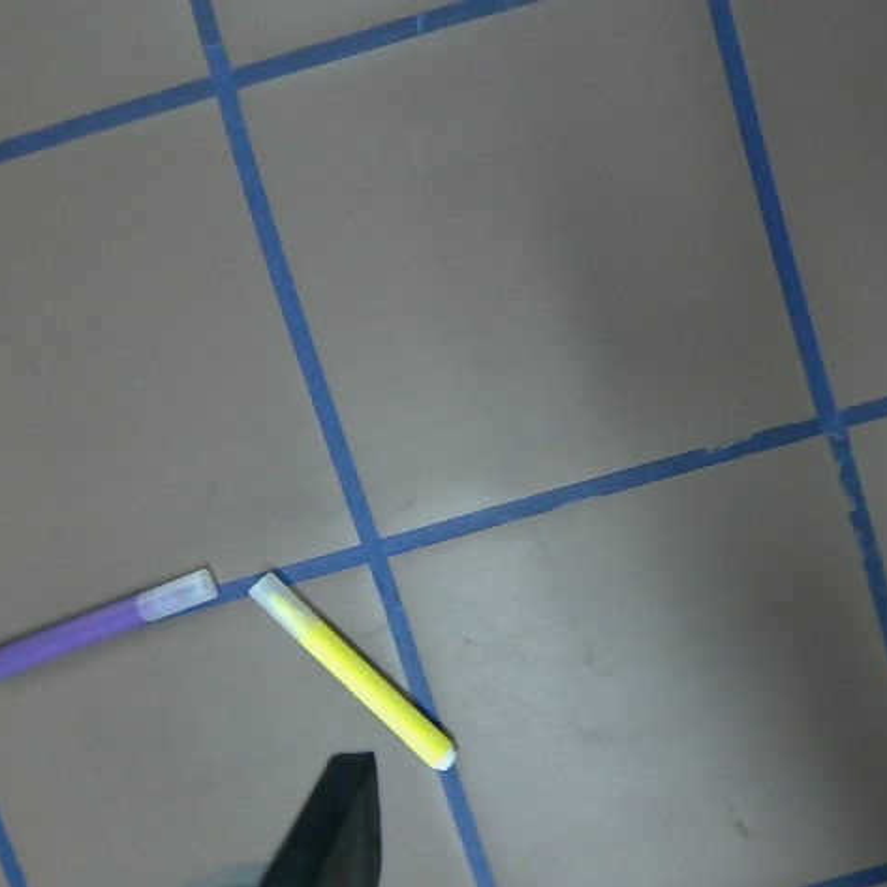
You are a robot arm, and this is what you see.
Q: lateral offset of the purple pen from the end effector's fingertips. Tell me briefly. -> It comes to 305 mm left.
Is the gripper going to be short of the purple pen even after moving 100 mm in the direction it points? (yes/no) -> yes
